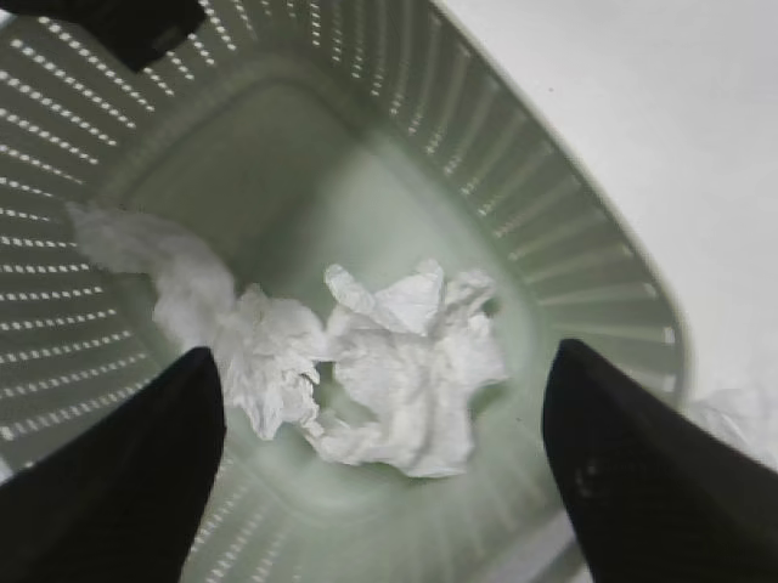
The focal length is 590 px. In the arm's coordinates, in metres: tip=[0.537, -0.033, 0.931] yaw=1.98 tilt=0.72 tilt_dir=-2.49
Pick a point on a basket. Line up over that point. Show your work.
Basket: pixel (571, 255)
Spot straight below the gripper: (446, 414)
Gap right in the image: about 0.056 m
Gap up in the image: about 0.064 m
Image right, in the arm's axes = (cos(yaw), sin(yaw)) = (cos(1.98), sin(1.98)) = (-0.398, 0.917)
Image up, in the arm's axes = (-sin(yaw), cos(yaw)) = (-0.917, -0.398)
Move = gap right * image right + gap up * image up = 0.056 * (-0.398, 0.917) + 0.064 * (-0.917, -0.398) = (-0.081, 0.026) m
Target = tip + move = (0.537, -0.033) + (-0.081, 0.026) = (0.456, -0.007) m
Length of the move = sqrt((-0.081)^2 + 0.026^2) = 0.085 m
Lined up to begin with (within 0.02 m)? 0.085 >= 0.02, so no
